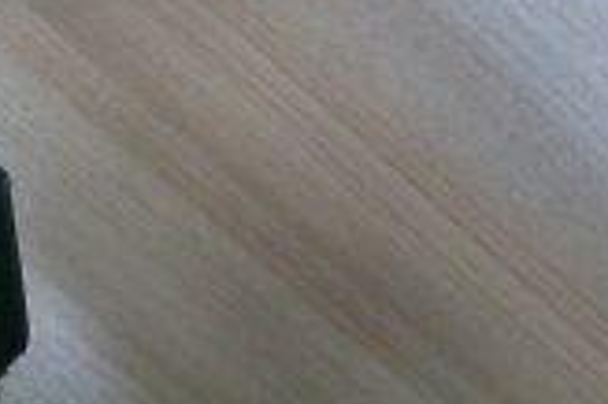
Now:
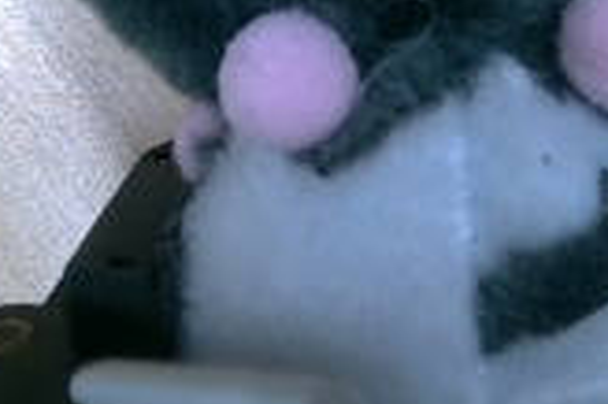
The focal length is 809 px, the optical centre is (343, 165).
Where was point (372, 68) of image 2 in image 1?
out of view
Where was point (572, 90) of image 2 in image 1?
out of view
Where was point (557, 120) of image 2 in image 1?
out of view
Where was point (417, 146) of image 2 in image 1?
out of view
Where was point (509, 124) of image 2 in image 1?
out of view
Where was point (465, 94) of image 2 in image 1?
out of view
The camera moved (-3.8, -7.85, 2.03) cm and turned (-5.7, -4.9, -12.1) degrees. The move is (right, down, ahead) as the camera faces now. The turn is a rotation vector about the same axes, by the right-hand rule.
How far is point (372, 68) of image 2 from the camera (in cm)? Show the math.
Match in image 1: out of view, so can't triangulate
Estimated depth ≈ 6.6 cm
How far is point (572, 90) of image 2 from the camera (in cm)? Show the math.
Match in image 1: out of view, so can't triangulate
Estimated depth ≈ 6.7 cm
